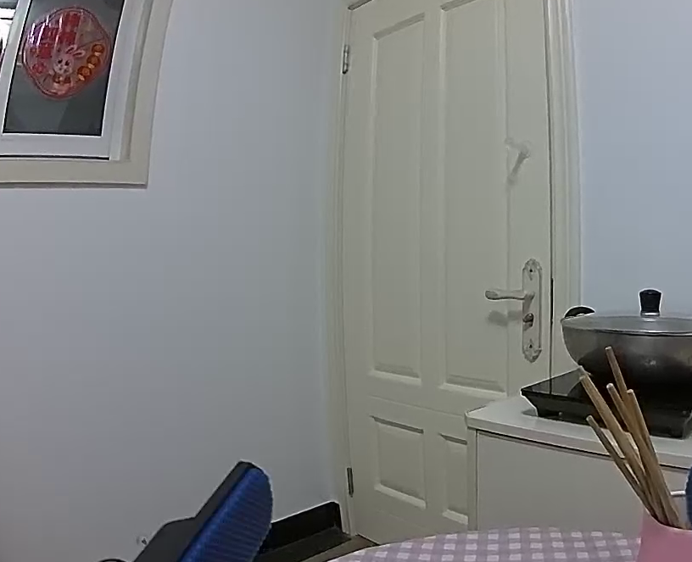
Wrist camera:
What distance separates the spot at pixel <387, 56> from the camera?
~166.3cm.
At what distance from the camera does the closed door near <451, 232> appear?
~145.3cm.
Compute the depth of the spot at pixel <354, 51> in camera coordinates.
~180.1cm.
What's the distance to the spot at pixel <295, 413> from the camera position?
~183.7cm.
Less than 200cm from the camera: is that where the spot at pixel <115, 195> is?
Yes.
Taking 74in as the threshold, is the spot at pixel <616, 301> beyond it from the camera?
No.
